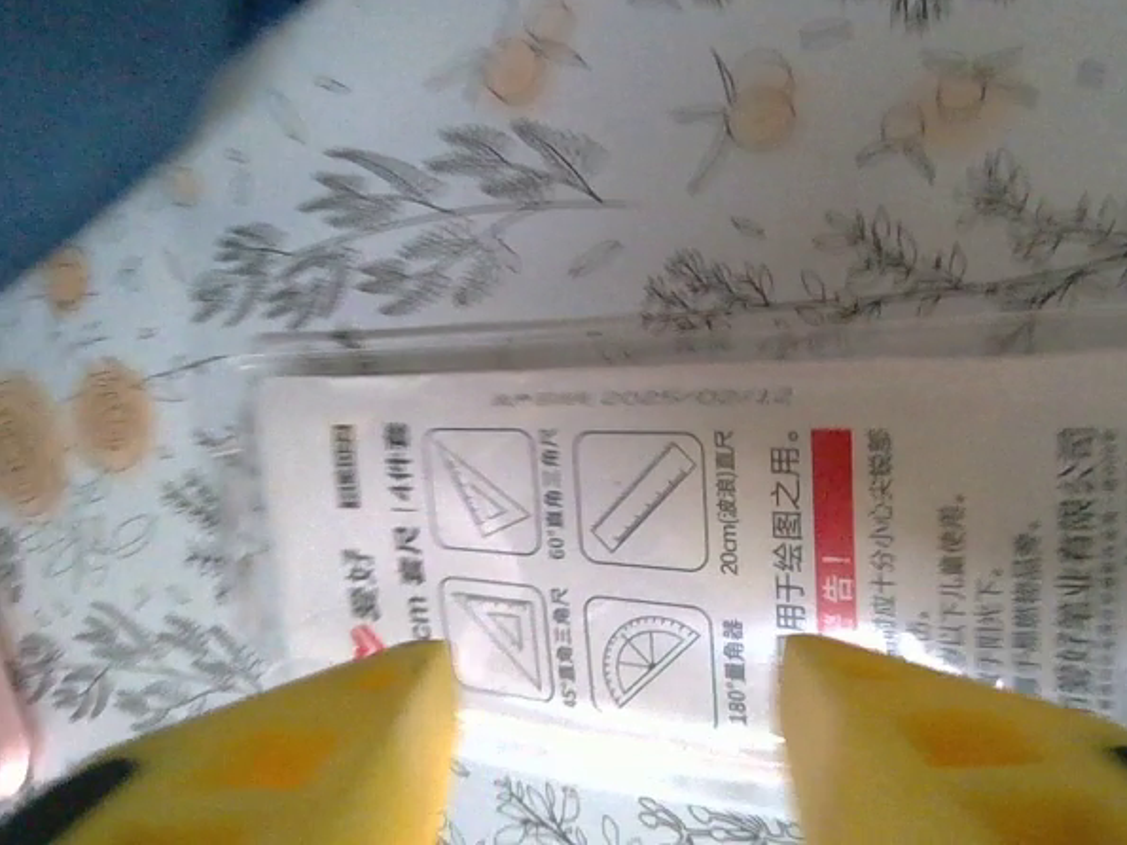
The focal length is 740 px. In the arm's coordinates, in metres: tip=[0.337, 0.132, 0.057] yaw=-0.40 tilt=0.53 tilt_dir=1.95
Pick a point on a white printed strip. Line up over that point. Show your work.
White printed strip: at (747, 546)
Going straight down, the gripper lands at: (701, 574)
Error right in the picture: about 0.008 m
Error up in the picture: about 0.006 m
Picture right, in the arm's axes = (cos(yaw), sin(yaw)) = (cos(-0.40), sin(-0.40)) = (0.921, -0.389)
Picture up, in the arm's axes = (-sin(yaw), cos(yaw)) = (0.389, 0.921)
Move = error right * picture right + error up * picture up = 0.008 * (0.921, -0.389) + 0.006 * (0.389, 0.921) = (0.010, 0.002) m
New position = tip + move = (0.337, 0.132) + (0.010, 0.002) = (0.347, 0.134) m
Length of the move = sqrt(0.010^2 + 0.002^2) = 0.010 m
Lined up already (within 0.02 m)? 0.010 < 0.02, so yes
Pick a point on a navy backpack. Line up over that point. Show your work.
Navy backpack: at (110, 69)
Going straight down, the gripper lands at: (701, 574)
Error right in the picture: about -0.108 m
Error up in the picture: about 0.094 m
Picture right, in the arm's axes = (cos(yaw), sin(yaw)) = (cos(-0.40), sin(-0.40)) = (0.921, -0.389)
Picture up, in the arm's axes = (-sin(yaw), cos(yaw)) = (0.389, 0.921)
Move = error right * picture right + error up * picture up = -0.108 * (0.921, -0.389) + 0.094 * (0.389, 0.921) = (-0.063, 0.129) m
New position = tip + move = (0.337, 0.132) + (-0.063, 0.129) = (0.274, 0.261) m
Length of the move = sqrt((-0.063)^2 + 0.129^2) = 0.144 m
Lined up already (within 0.02 m)? 0.144 >= 0.02, so no
